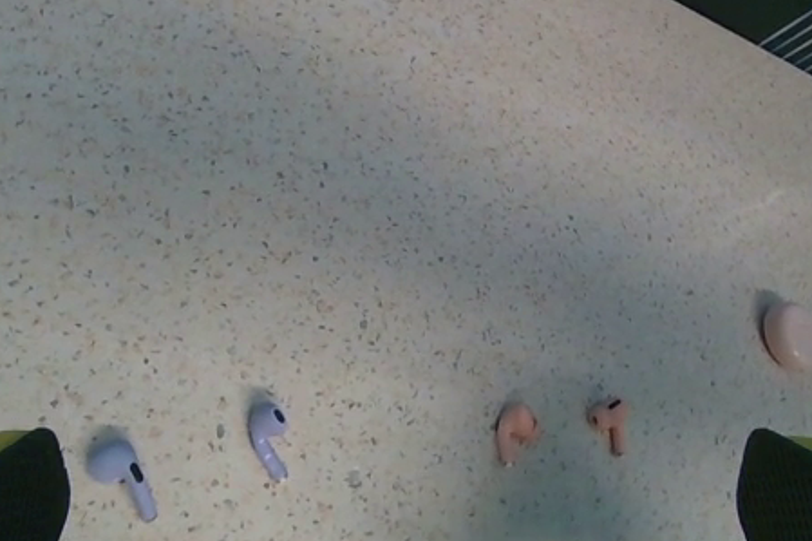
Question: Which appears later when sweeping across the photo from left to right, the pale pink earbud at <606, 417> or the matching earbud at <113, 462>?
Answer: the pale pink earbud

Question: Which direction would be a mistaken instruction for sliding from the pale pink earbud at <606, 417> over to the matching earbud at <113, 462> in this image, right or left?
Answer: right

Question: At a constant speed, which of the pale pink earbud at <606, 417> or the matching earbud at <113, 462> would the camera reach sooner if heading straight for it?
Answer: the matching earbud

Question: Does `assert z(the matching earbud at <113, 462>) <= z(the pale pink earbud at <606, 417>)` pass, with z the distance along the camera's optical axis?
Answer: yes

